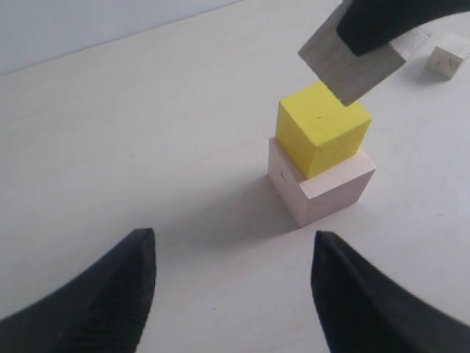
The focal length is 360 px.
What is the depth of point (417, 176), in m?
0.444
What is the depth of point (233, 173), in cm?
45.9
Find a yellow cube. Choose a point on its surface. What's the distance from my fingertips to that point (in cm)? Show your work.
Where the fingertips would meet: at (238, 256), depth ≈ 12.0 cm
Yellow cube: at (320, 132), depth ≈ 31.6 cm
Ahead = object depth - fingertip depth = 31.6 - 12.0 = 19.6 cm
Right of the fingertips ≈ 7.4 cm
Down from the fingertips ≈ -5.6 cm
Straight-line distance = √(ahead² + right² + down²) = √(19.6² + 7.4² + (-5.6)²) = 21.7 cm
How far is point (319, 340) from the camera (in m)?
0.355
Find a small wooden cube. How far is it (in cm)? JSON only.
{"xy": [312, 198], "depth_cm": 35.3}
